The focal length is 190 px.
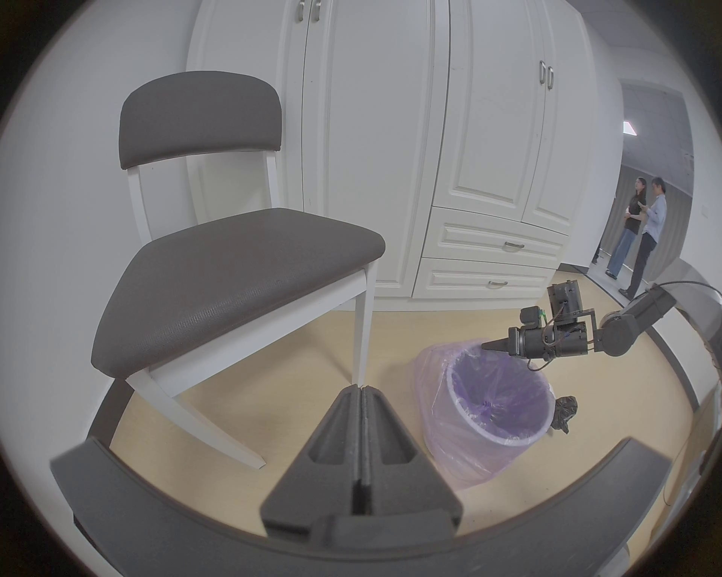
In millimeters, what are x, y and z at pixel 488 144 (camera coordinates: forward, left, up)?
(453, -406, 456)

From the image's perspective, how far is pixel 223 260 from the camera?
0.205 meters

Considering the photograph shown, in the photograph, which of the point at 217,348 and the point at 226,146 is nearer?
the point at 217,348

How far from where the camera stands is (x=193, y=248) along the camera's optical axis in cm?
23.8

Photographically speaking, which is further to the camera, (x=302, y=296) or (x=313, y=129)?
(x=313, y=129)

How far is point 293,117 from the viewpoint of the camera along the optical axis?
40.6 centimetres

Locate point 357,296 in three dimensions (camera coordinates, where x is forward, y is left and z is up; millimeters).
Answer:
(358, 5, -14)

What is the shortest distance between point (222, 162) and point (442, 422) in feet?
2.750

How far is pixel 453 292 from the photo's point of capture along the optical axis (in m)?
0.775

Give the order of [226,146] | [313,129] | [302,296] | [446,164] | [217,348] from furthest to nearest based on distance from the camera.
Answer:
[446,164] → [313,129] → [226,146] → [302,296] → [217,348]

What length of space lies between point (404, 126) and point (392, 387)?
749mm

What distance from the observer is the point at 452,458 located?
24.8 cm

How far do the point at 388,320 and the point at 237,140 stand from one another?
30.12 inches

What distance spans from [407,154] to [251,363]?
0.802 m

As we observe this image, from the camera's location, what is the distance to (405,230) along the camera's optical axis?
24.23 inches

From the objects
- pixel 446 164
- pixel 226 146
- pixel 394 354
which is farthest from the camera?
pixel 394 354

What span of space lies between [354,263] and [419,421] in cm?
47.0

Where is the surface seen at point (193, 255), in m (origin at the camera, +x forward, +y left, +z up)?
(0.217, 0.229, 0.047)

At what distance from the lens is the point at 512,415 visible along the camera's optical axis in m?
0.289

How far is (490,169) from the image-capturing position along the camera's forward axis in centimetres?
49.8

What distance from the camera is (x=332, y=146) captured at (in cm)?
46.3

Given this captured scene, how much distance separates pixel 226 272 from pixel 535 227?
0.991 m

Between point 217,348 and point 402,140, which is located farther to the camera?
point 402,140
